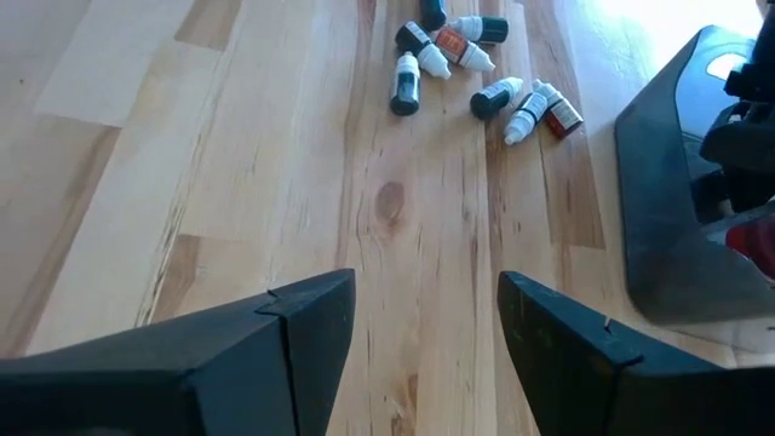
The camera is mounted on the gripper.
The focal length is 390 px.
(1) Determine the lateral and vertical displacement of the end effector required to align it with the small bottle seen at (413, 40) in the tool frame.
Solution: Right: 2 millimeters; up: 76 millimeters
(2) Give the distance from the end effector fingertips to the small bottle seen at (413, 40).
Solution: Around 221 millimeters
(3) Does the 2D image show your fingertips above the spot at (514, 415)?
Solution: Yes
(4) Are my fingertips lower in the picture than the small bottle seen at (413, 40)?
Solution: Yes
